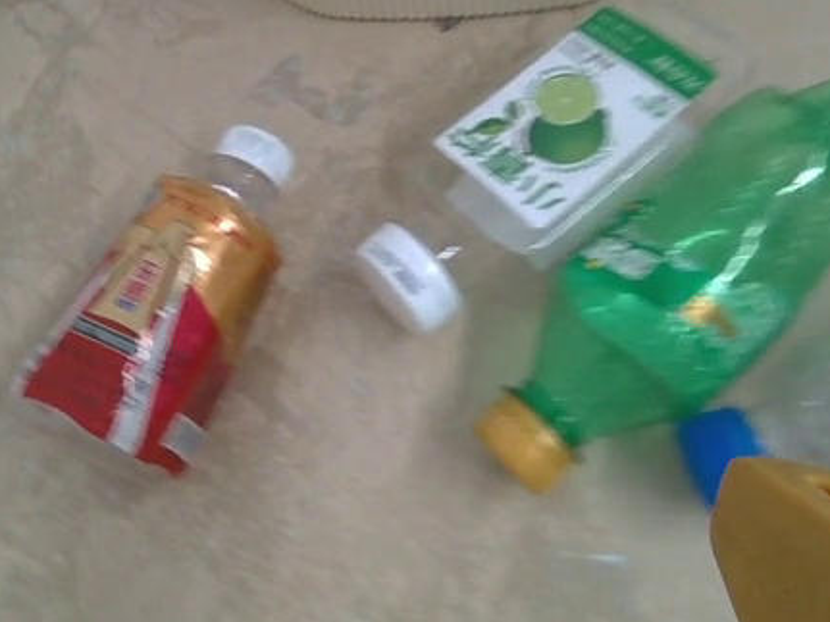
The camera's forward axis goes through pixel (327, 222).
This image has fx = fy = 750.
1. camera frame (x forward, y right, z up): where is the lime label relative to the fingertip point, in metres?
[0.173, 0.079, 0.065]
